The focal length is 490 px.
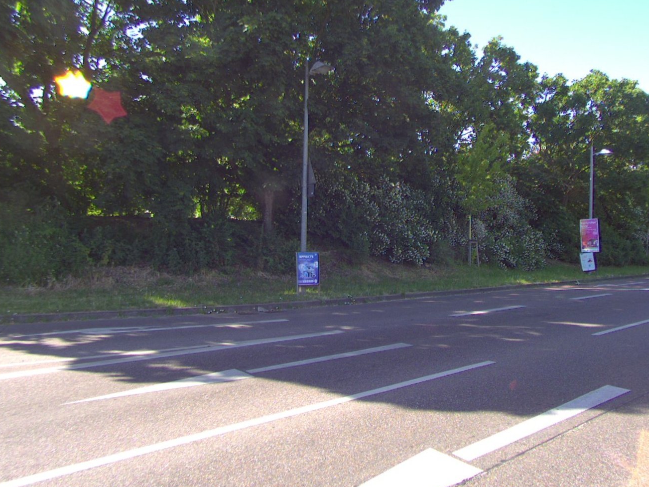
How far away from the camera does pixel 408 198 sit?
24.5 metres

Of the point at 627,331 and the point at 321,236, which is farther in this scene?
the point at 321,236

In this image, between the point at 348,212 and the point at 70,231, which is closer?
the point at 70,231

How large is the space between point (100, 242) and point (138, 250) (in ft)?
3.58

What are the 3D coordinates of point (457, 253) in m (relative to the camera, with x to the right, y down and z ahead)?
(6.53, 0.49, 24.38)

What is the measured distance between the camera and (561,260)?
2904 centimetres

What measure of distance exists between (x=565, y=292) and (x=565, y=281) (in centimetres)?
550

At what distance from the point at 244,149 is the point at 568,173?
28.0 meters

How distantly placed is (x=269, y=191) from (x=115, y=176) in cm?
489

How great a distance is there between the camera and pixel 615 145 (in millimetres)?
27808

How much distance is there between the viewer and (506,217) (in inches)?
1045

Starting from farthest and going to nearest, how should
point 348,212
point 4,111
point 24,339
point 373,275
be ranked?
point 348,212 → point 373,275 → point 4,111 → point 24,339

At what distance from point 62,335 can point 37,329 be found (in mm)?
902

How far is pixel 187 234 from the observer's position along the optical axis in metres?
15.0

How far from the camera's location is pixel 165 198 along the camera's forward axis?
1314 centimetres

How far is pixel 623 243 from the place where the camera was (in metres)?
32.4

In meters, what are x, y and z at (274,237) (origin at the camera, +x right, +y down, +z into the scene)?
(-1.66, -0.20, 16.36)

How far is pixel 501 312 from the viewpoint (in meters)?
11.3

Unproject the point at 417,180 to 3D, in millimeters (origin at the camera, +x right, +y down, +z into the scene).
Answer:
(4575, -2961, 24406)

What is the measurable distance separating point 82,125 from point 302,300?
6.57m

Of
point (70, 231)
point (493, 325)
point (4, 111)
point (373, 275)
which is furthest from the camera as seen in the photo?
point (373, 275)

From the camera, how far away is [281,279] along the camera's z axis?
1546 cm

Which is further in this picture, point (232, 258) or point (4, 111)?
point (232, 258)
